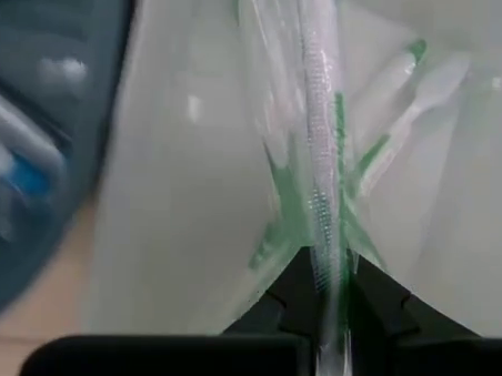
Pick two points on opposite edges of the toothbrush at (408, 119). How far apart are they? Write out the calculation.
Actual size ≈ 6.5 cm
Opposite edges: (363, 172), (467, 53)
Apparent size = √((467 - 363)² + (172 - 53)²) = 158 px
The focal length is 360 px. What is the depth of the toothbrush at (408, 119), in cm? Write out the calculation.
Distance from the camera = focal length × actual size / apparent size = 360 × 6.5 / 158 = 14.8 cm
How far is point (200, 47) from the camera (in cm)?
14.0
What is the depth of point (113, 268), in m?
0.144
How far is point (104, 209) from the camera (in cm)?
14.0
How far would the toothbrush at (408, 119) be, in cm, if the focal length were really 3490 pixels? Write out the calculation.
Distance from the camera = focal length × actual size / apparent size = 3490 × 6.5 / 158 = 143.6 cm
